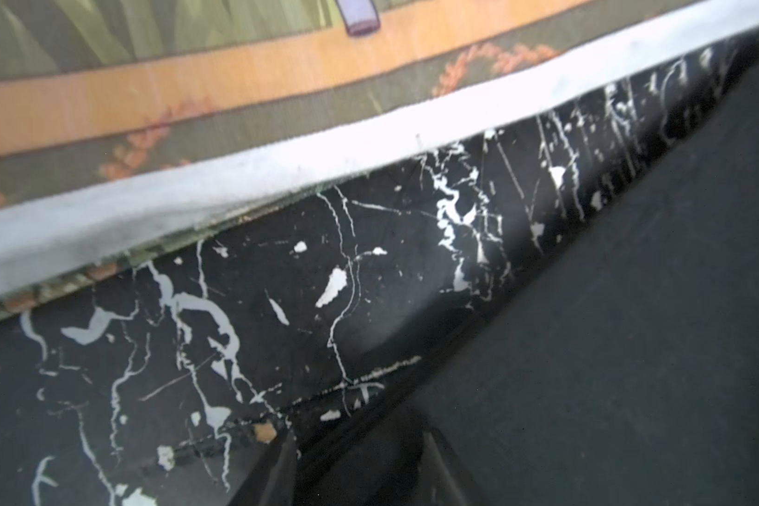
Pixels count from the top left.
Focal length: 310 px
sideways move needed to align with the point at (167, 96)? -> left by 5.4 centimetres
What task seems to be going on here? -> The gripper is close to a worn black surface and a printed item, but it isn't clear what task it is doing.
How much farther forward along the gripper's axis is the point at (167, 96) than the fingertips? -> approx. 3.6 centimetres
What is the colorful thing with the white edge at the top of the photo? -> It looks like a printed fabric item with a green and orange pattern and a white border, though exactly what it is can't be told.
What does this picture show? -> A close, tilted view shows a colorful printed item with a white border above a worn black surface covered in pale cracks and chips, with dark gripper tips at the bottom edge.
